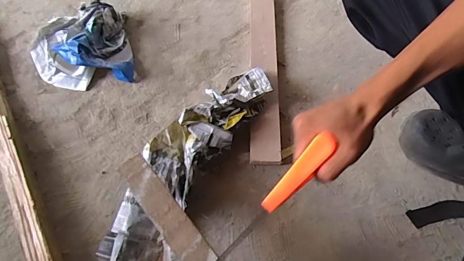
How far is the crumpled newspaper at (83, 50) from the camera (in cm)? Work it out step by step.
Opposite edges: (30, 51), (133, 51)
Actual size ≈ 21.2 cm
Size in the image = 133 - 30 = 103 px
Focal length ≈ 340 px
Depth = focal length * actual size / size in the image = 340 * 21.2 / 103 = 70.0 cm
